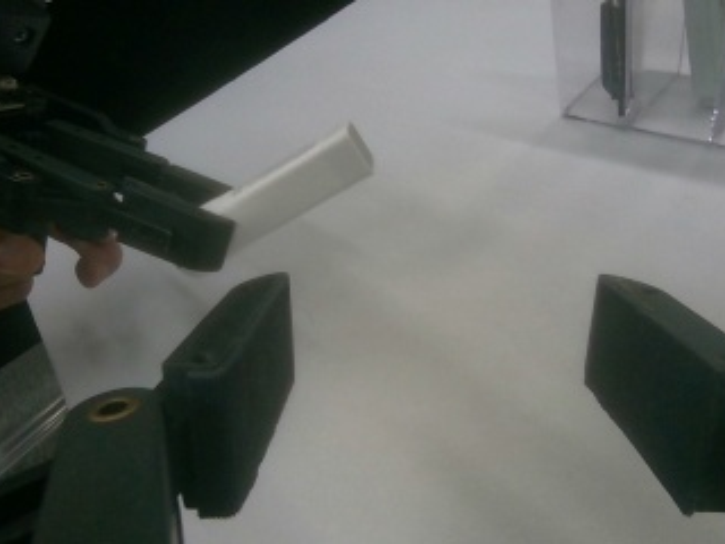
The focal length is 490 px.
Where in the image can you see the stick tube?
(295,184)

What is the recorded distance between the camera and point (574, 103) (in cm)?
27.1

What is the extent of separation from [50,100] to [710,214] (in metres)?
0.289

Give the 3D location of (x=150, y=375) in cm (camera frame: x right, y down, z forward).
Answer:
(-10.4, 5.1, 25.0)

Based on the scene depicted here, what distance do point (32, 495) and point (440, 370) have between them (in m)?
0.151

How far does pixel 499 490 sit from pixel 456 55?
331 millimetres

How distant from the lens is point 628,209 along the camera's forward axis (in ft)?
0.716

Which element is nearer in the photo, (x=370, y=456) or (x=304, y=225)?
(x=370, y=456)

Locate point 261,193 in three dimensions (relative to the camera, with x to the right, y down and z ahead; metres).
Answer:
(-0.038, -0.030, 0.193)

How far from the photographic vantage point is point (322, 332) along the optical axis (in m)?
0.231

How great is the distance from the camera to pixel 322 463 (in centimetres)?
18.6

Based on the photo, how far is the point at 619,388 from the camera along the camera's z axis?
0.280ft

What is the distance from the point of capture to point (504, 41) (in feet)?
1.220

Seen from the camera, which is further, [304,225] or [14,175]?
[304,225]

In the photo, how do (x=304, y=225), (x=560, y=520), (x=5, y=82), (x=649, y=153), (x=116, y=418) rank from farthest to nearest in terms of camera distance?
(x=304, y=225)
(x=649, y=153)
(x=5, y=82)
(x=560, y=520)
(x=116, y=418)

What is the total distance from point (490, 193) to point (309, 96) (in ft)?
0.735

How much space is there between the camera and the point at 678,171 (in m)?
0.224

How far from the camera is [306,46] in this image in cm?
50.5
